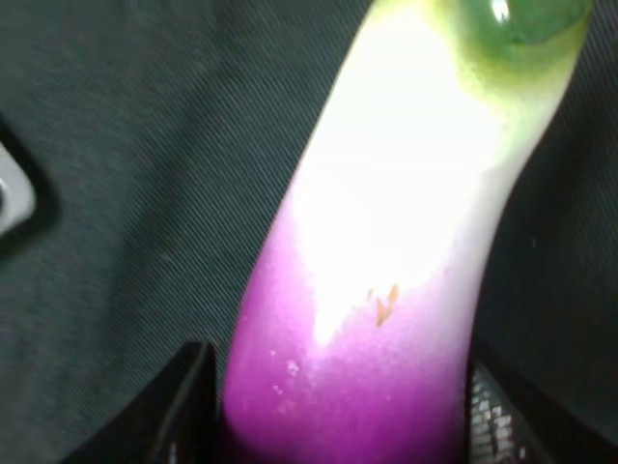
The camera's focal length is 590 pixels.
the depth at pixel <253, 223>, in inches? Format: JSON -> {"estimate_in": 9.4}
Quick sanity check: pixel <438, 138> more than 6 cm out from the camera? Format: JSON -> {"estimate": true}
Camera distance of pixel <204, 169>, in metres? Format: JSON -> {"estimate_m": 0.231}
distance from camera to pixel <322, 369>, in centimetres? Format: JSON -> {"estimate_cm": 8.5}
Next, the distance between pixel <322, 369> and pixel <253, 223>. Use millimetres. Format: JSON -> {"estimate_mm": 157}
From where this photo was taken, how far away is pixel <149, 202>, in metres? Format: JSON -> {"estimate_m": 0.238}
